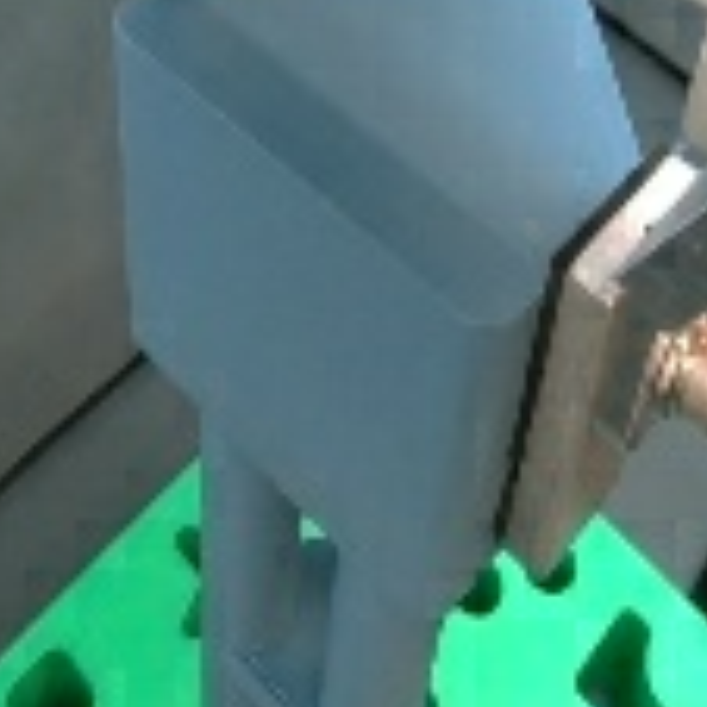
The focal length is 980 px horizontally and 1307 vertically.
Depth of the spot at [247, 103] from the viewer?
5.2 inches
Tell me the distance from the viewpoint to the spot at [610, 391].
4.8 inches
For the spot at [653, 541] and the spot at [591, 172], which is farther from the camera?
The spot at [653, 541]
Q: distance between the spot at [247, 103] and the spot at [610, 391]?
2.1 inches
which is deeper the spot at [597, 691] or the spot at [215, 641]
The spot at [597, 691]
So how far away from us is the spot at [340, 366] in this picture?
5.2 inches
